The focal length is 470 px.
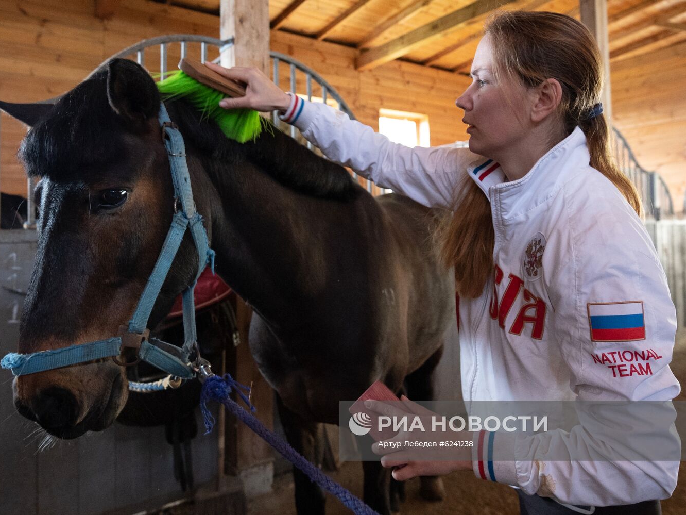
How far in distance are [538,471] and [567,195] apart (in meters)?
0.49

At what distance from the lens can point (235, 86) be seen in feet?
3.77

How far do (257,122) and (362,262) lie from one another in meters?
0.53

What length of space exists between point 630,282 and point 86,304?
0.94 m

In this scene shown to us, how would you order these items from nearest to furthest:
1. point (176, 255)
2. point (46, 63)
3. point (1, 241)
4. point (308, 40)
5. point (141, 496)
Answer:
1. point (176, 255)
2. point (1, 241)
3. point (141, 496)
4. point (46, 63)
5. point (308, 40)

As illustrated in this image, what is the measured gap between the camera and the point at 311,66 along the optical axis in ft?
20.4

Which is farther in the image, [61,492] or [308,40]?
[308,40]

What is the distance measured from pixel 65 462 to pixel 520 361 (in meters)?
1.84

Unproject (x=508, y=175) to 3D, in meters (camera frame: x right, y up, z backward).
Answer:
(0.36, 0.18, -1.04)

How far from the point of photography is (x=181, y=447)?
222 centimetres

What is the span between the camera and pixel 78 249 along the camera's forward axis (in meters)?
0.88

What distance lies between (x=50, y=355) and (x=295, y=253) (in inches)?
24.7

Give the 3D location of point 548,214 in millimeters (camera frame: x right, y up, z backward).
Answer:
(392, 82, -898)

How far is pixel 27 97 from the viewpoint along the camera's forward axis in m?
4.38

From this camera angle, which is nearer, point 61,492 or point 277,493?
point 61,492

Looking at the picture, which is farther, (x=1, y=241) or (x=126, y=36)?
(x=126, y=36)

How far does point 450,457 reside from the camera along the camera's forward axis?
81cm

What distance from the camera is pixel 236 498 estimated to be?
211cm

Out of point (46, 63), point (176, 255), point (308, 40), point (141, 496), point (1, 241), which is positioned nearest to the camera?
point (176, 255)

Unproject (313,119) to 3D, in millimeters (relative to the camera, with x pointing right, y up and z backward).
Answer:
(-81, 376, -1280)

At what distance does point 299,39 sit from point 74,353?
6.04 metres

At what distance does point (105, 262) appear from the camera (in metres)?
0.90

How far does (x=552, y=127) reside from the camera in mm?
969
